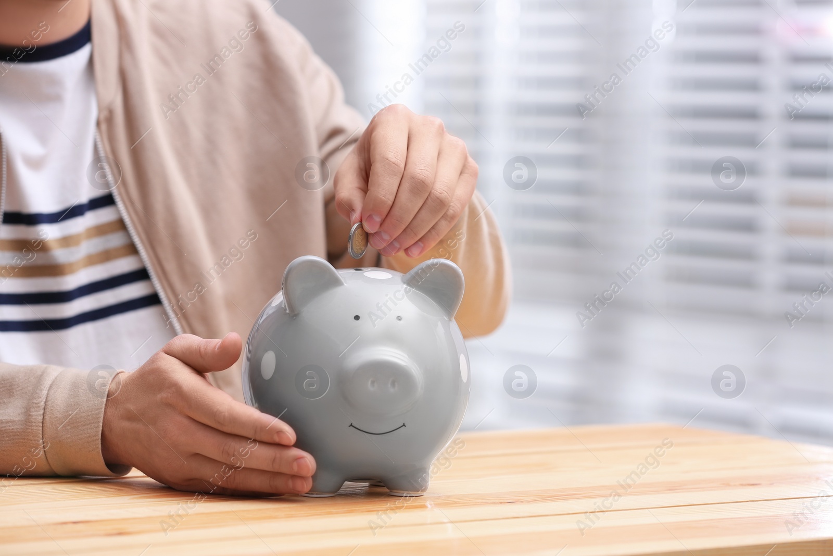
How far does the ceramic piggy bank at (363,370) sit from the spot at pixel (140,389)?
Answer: 16.4 centimeters.
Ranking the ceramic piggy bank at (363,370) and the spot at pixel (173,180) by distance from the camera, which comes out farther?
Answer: The spot at pixel (173,180).
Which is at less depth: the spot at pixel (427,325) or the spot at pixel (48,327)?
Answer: The spot at pixel (427,325).
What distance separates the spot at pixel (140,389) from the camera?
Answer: 81.3 centimeters.
